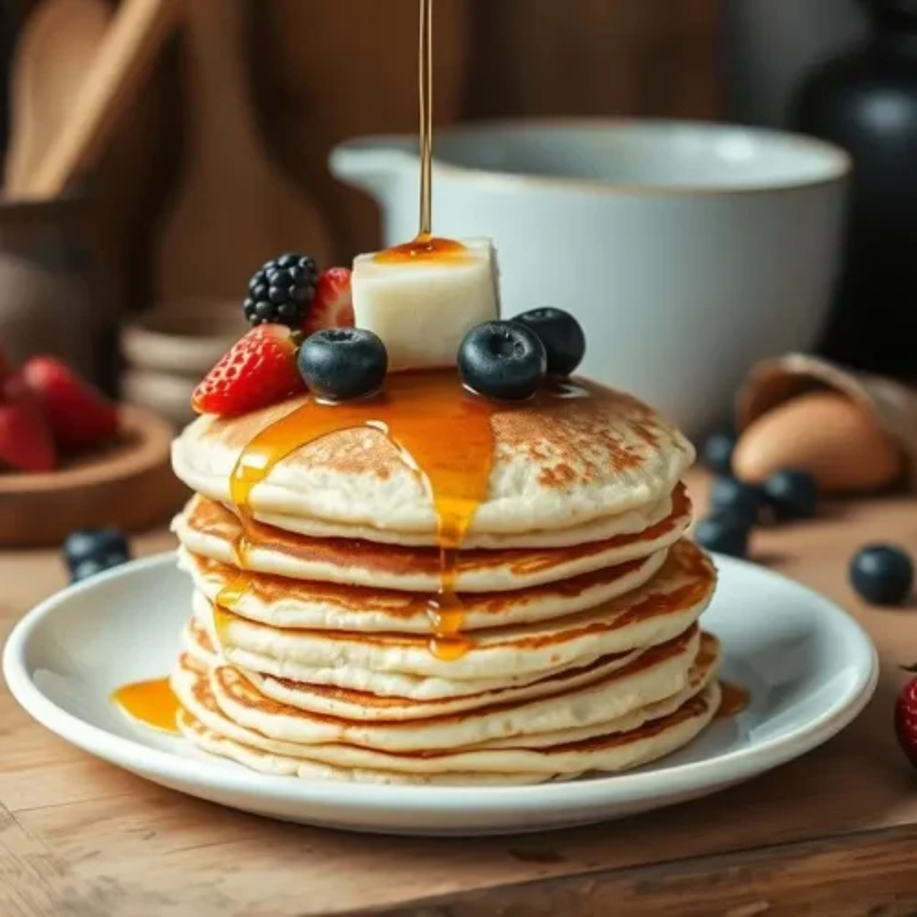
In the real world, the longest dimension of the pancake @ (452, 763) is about 11.2 centimetres.
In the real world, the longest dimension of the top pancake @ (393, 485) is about 10.9 centimetres.
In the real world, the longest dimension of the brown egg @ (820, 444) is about 5.1 centimetres.
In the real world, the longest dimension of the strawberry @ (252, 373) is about 2.7 centimetres.
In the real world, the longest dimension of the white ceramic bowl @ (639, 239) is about 16.4 centimetres.
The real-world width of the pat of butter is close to 3.3 centimetres.
